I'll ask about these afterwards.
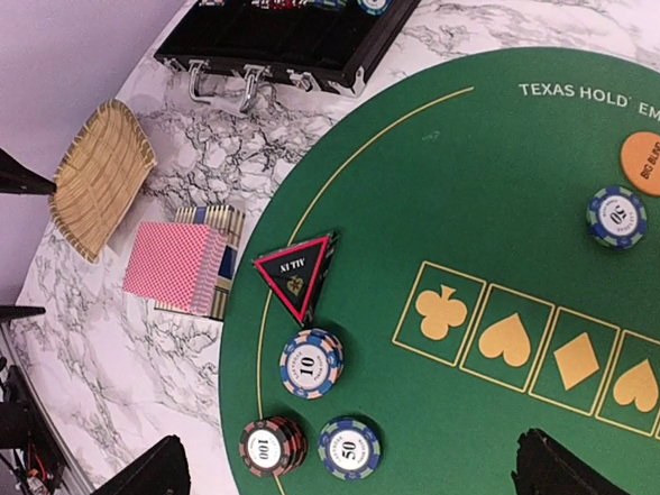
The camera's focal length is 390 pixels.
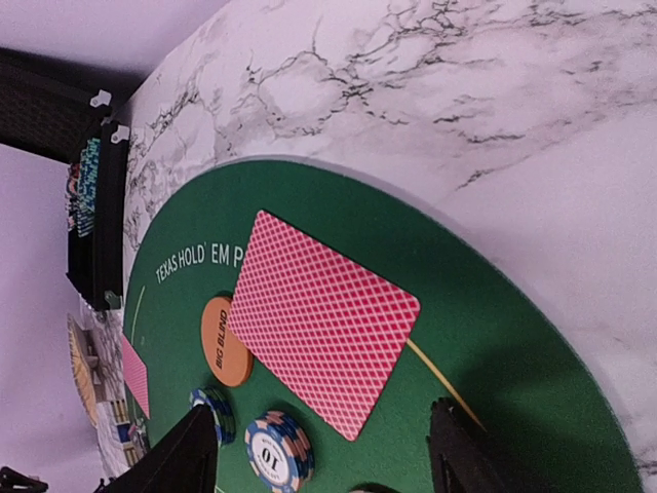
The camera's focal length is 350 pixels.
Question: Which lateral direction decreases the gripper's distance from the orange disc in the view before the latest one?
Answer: Right

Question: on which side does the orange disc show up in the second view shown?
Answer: Left

